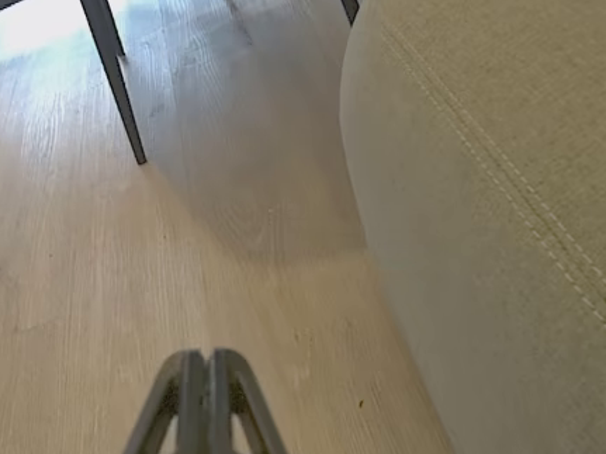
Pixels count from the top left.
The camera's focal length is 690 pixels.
Q1. Check whether the distance from the camera to point 232,159 is below 250 cm. (yes/no)
A1. yes

Q2. depth of point 377,287
Measure in centimetres. Just the number.
A2. 73.7

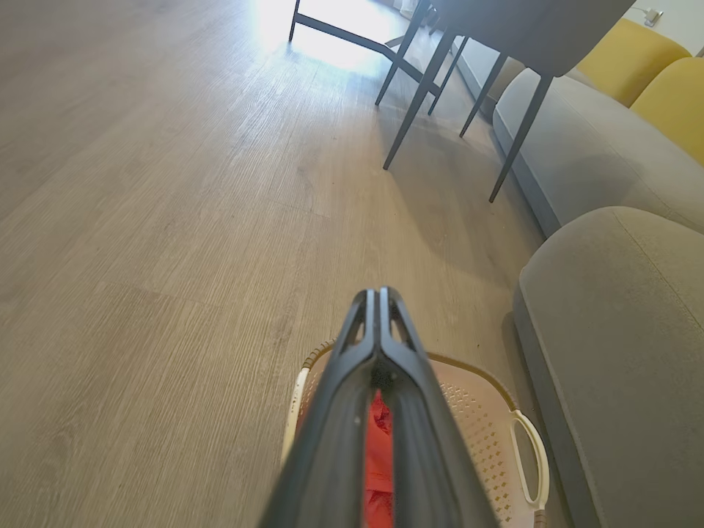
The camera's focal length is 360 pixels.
Q3. Check whether the distance from the camera to the basket at 481,429 is below 30 cm. (yes/no)
A3. no

Q4. depth of point 135,23
Measure in centimetres. Just the number.
A4. 123.4

